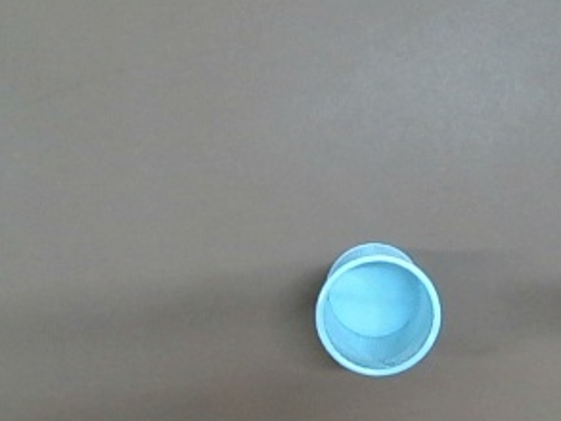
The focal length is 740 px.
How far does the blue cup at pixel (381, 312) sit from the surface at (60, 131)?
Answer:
Straight line: 12.0 inches.
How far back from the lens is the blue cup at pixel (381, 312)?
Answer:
It's 24.0 inches away.
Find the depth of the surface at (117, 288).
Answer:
Around 25.3 inches.
